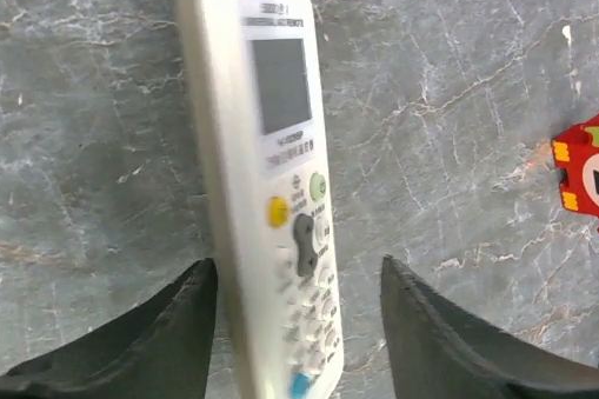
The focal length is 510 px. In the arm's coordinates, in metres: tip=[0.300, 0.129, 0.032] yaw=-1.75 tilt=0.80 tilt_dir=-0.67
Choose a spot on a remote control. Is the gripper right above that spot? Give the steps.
Remote control: at (245, 10)
Spot straight below the gripper: (298, 270)
Error right in the picture ≈ -0.017 m
Error up in the picture ≈ 0.070 m
Picture right, in the arm's axes = (cos(yaw), sin(yaw)) = (cos(-1.75), sin(-1.75)) = (-0.178, -0.984)
Picture up, in the arm's axes = (-sin(yaw), cos(yaw)) = (0.984, -0.178)
Move = error right · picture right + error up · picture up = -0.017 · (-0.178, -0.984) + 0.070 · (0.984, -0.178) = (0.072, 0.004) m
Goal = tip + move = (0.300, 0.129) + (0.072, 0.004) = (0.372, 0.133) m
Length of the move = √(0.072² + 0.004²) = 0.072 m
Lined up (within 0.02 m)? 0.072 ≥ 0.02, so no
